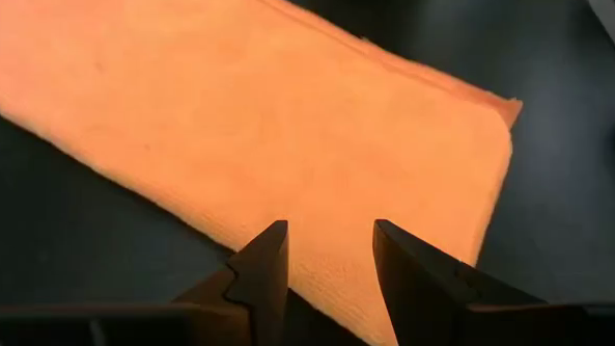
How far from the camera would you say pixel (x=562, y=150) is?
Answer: 0.204 m.
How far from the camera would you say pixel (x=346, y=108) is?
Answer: 0.200 m.
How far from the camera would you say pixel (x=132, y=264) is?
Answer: 0.139 m.
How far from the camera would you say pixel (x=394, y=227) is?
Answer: 0.099 m.
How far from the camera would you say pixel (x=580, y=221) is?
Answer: 0.182 m.
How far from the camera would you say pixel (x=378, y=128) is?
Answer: 0.199 m.
